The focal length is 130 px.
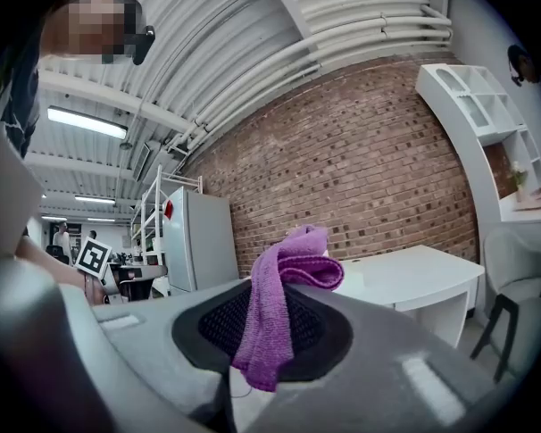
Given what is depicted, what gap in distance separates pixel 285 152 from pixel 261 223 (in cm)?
72.5

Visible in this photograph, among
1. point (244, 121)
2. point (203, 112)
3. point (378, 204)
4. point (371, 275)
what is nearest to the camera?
point (371, 275)

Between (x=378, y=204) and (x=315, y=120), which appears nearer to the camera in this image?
(x=378, y=204)

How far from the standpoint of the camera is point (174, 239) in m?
0.998

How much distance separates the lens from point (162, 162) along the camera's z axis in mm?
1922

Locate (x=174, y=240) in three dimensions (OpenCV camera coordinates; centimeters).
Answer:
(-81.9, 21.1, 99.7)

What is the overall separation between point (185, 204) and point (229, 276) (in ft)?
2.565

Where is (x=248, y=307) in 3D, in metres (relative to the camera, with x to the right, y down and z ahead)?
(-0.016, 0.067, 0.088)

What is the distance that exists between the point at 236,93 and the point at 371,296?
6.521ft

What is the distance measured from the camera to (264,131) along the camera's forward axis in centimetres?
133.4

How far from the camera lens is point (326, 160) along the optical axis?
101.0 centimetres

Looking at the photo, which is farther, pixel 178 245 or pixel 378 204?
pixel 178 245

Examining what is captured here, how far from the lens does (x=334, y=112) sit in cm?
96.2

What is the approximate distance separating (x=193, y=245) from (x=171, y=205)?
426 mm

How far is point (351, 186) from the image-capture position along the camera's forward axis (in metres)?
0.912

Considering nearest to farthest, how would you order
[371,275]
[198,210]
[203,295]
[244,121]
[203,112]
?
1. [203,295]
2. [371,275]
3. [198,210]
4. [203,112]
5. [244,121]

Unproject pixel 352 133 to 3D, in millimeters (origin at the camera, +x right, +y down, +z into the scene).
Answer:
(669, -670, 897)

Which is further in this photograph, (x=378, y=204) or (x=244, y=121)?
(x=244, y=121)

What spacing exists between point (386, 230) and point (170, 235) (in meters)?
1.720

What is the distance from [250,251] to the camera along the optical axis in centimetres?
135.2

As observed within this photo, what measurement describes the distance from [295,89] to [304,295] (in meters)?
1.847

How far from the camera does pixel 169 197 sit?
1094 mm

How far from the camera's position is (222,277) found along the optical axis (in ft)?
3.728
